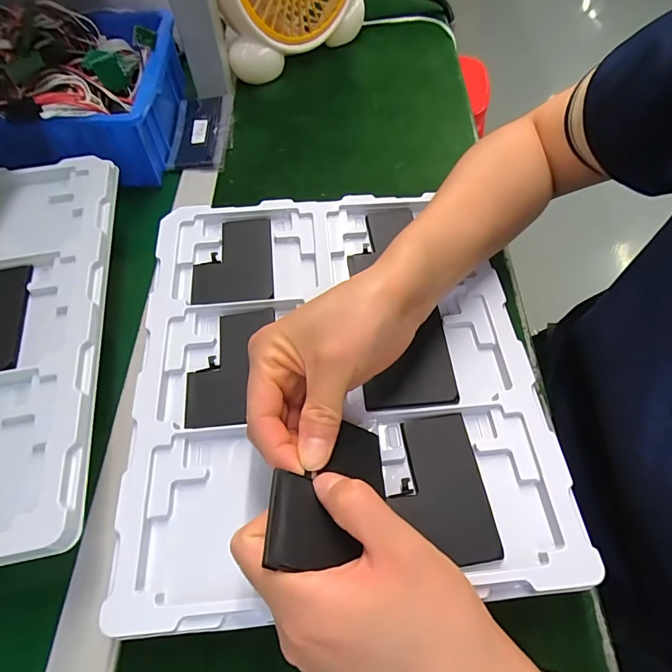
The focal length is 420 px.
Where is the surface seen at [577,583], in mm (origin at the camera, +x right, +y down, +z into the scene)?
(134, 137, 233)

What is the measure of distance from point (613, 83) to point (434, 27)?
1.501ft

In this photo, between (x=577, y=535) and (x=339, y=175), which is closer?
(x=577, y=535)

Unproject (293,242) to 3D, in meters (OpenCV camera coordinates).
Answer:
(-0.037, -0.083, 0.371)

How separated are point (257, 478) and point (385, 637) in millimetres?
139

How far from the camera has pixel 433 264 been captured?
0.260 m

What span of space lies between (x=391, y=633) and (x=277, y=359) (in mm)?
133

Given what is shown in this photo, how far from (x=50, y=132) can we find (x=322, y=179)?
263mm

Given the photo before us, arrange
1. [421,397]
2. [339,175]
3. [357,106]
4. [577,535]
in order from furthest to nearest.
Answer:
[357,106] → [339,175] → [421,397] → [577,535]

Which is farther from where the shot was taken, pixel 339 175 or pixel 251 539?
pixel 339 175

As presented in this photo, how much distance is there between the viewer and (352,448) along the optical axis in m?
0.257

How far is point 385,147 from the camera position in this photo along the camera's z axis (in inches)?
18.84

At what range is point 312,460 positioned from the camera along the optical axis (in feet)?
0.696

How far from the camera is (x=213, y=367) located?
1.027ft

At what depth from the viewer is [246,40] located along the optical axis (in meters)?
0.501

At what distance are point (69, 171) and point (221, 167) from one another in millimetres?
149

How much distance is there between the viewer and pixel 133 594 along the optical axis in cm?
23.5

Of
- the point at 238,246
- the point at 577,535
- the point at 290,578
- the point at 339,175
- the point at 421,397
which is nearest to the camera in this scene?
the point at 290,578

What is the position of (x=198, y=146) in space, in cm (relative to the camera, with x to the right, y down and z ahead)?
(-15.4, -21.3, 47.3)

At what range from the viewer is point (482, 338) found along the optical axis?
0.320 m

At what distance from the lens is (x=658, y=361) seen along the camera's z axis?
0.704 ft

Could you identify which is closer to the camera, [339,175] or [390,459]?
[390,459]

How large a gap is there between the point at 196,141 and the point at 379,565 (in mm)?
472
